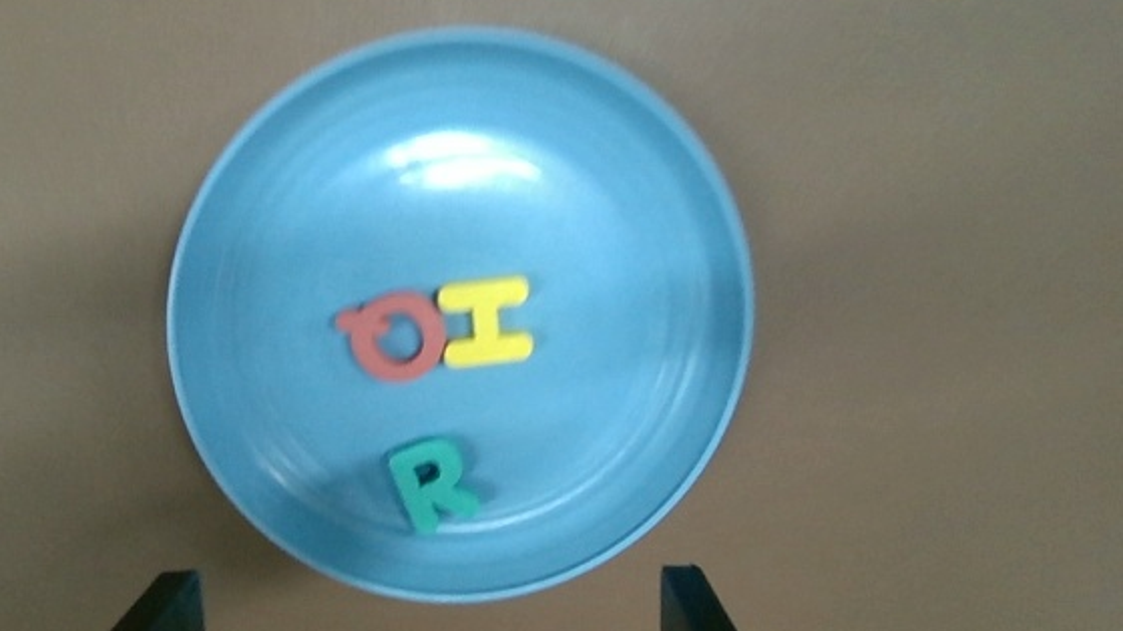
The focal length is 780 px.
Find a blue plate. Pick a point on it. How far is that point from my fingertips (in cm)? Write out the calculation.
Where the fingertips would meet: at (433, 577), depth ≈ 16.4 cm
Blue plate: at (436, 161), depth ≈ 26.8 cm
Ahead = object depth - fingertip depth = 26.8 - 16.4 = 10.4 cm
Right of the fingertips ≈ -0.5 cm
Down from the fingertips ≈ -10.6 cm
Straight-line distance = sqrt(ahead^2 + right^2 + down^2) = sqrt(10.4^2 + (-0.5)^2 + (-10.6)^2) = 14.9 cm
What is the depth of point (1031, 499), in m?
0.332
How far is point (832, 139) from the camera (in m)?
0.291
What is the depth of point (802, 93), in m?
0.287
